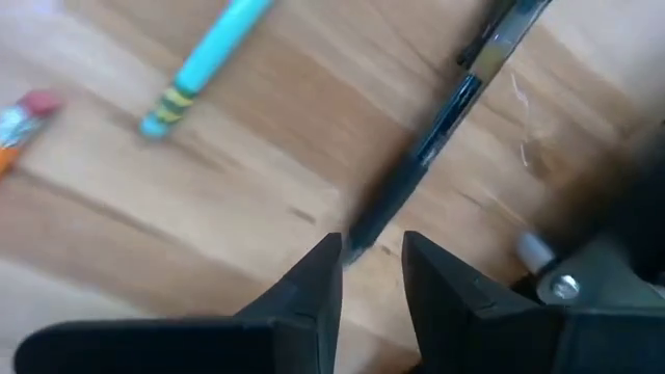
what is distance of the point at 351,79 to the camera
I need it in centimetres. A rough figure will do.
11
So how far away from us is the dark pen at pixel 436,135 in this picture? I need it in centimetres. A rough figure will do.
12
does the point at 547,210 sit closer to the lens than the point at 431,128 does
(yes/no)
no
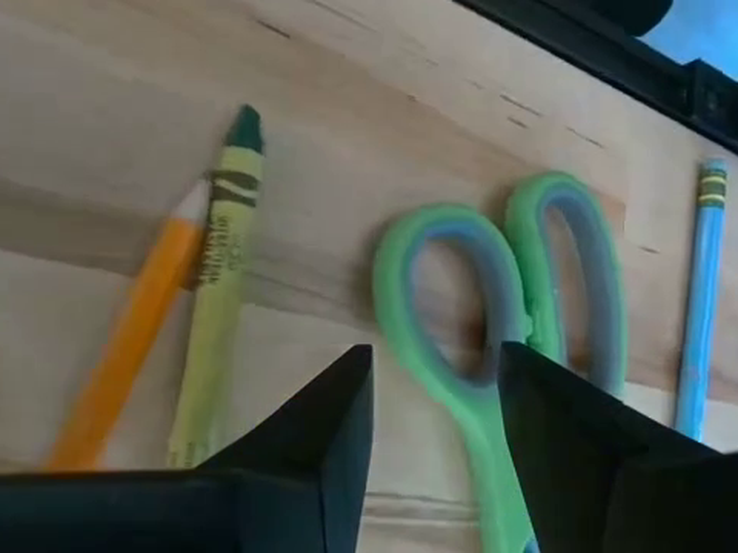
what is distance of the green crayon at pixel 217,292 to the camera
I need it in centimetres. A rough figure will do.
11
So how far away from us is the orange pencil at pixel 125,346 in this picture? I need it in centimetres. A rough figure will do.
10
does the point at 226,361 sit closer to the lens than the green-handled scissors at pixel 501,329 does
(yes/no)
yes
